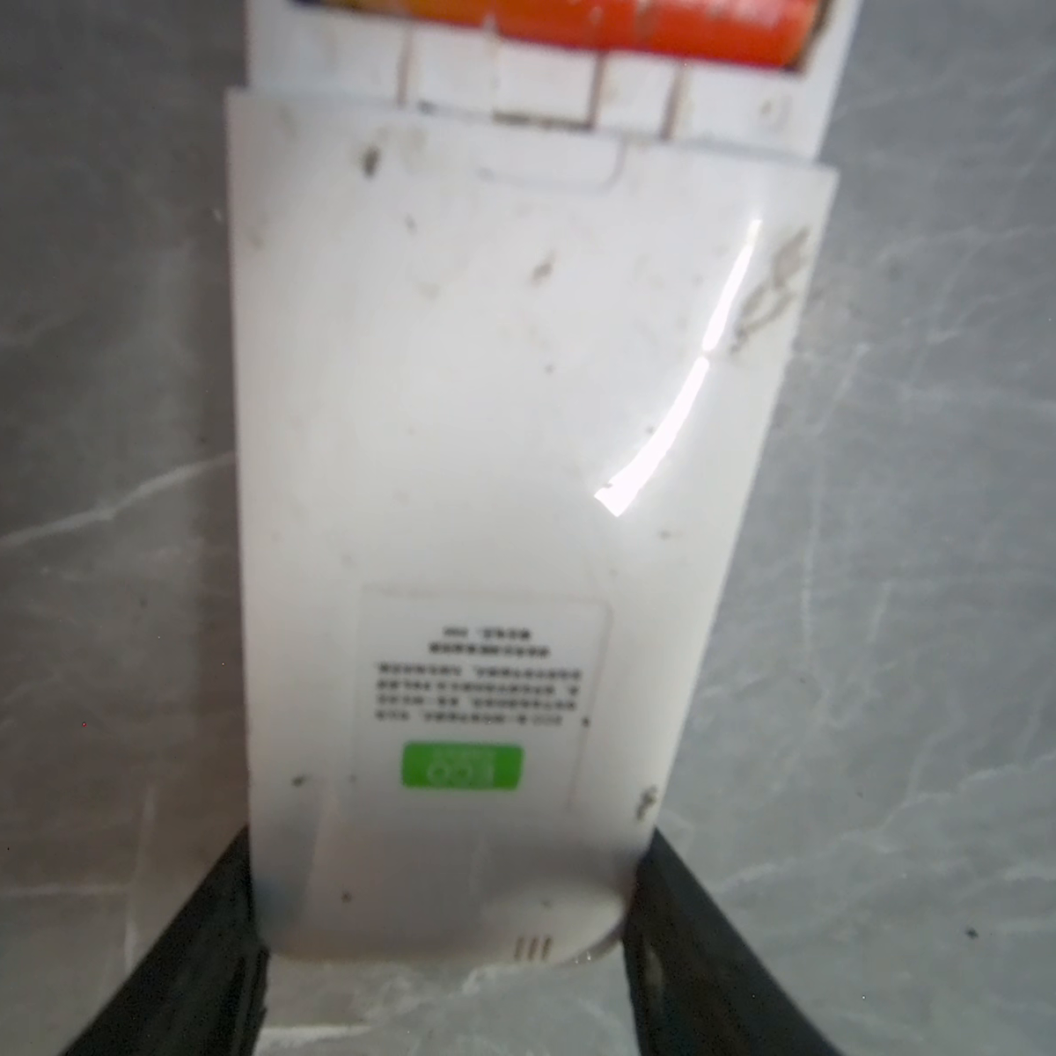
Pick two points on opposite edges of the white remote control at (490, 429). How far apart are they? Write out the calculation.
Physical size ≈ 9.5 cm
Edge pixels: (417, 957), (532, 130)
Size in the image = sqrt((532 - 417)^2 + (957 - 130)^2) = 835 px
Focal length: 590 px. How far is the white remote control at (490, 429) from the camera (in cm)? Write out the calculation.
Depth = focal length * physical size / size in the image = 590 * 9.5 / 835 = 6.7 cm
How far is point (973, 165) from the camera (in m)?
0.07
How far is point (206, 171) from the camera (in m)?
0.07
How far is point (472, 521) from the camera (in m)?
0.06
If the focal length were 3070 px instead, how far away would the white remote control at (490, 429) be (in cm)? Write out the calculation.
Depth = focal length * physical size / size in the image = 3070 * 9.5 / 835 = 34.9 cm
